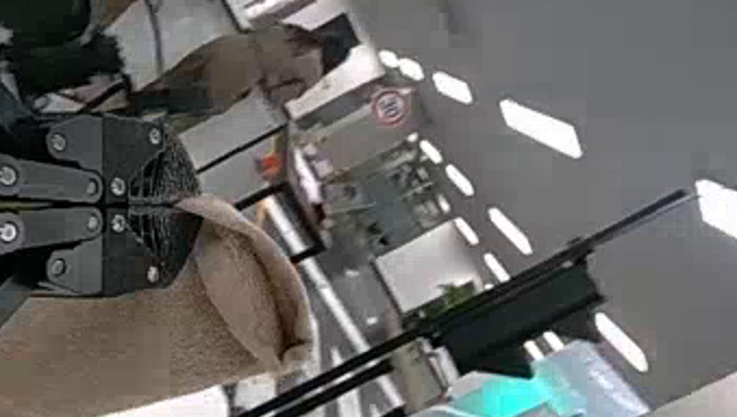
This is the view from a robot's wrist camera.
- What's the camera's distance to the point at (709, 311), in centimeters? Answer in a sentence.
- The point at (709, 311) lies at roughly 327.0 cm from the camera.
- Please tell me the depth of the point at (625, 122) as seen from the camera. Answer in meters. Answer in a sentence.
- The point at (625, 122) sits 3.327 m from the camera.
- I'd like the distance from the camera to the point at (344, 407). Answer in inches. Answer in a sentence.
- The point at (344, 407) is at a depth of 178.3 in.
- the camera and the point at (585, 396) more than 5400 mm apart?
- no
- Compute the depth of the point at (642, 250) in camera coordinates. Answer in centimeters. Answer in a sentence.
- The distance between the lens and the point at (642, 250) is 369.3 cm.
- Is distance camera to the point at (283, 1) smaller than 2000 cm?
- yes
